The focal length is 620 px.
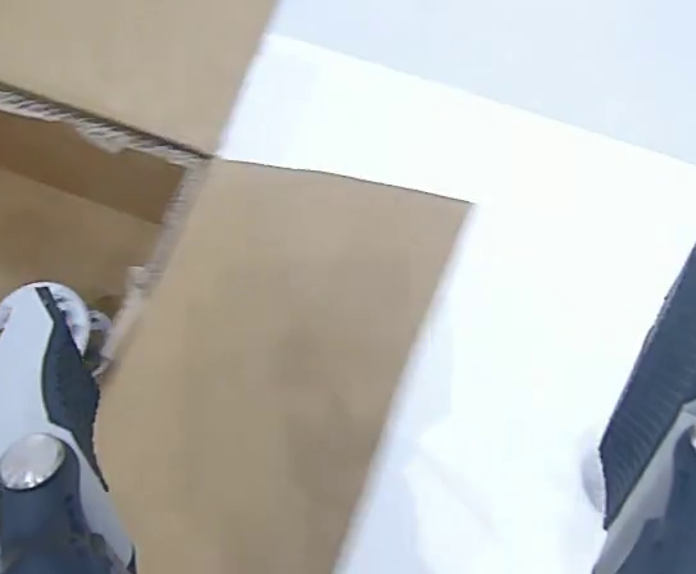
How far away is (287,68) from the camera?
44.9 cm

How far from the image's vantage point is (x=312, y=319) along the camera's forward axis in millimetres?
249

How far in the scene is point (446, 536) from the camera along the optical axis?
0.38 meters

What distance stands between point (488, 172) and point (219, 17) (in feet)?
0.71

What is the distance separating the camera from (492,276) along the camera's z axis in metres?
0.41

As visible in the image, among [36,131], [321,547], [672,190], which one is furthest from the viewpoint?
[672,190]

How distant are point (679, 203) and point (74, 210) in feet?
1.35

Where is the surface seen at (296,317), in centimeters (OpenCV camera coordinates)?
(-2.1, 1.5, 25.0)

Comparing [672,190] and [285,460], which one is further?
[672,190]

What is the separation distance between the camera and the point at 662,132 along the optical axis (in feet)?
3.34

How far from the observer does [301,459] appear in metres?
0.24

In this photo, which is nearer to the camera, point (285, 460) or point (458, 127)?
point (285, 460)

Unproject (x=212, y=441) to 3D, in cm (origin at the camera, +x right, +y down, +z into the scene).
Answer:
(-5.2, 6.1, 24.7)

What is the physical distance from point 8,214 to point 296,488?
12.35 inches

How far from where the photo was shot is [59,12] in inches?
11.26

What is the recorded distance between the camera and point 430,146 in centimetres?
42.8

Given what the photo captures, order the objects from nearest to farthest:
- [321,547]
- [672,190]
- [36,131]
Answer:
1. [321,547]
2. [36,131]
3. [672,190]

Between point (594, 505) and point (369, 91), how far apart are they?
0.31 m

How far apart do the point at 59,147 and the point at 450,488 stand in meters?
0.29

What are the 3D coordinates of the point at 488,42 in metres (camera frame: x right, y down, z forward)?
(0.248, -0.423, 1.075)

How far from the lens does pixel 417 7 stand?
1.10 meters

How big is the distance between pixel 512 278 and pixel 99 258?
10.73 inches
